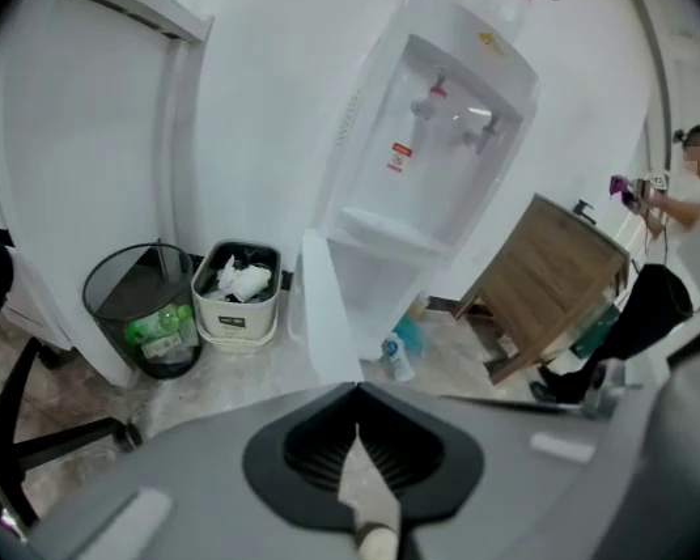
The door near x=327, y=310 — depth (cm)? Leave out the unit.
20.3
Which object lies further away from the lens, the surface at x=508, y=335 or the surface at x=210, y=300?
surface at x=508, y=335
How far does the surface at x=331, y=309 lie from the point of view of this shot (cm)? Leave out the unit.
20.5
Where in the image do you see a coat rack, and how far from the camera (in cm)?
not in this picture
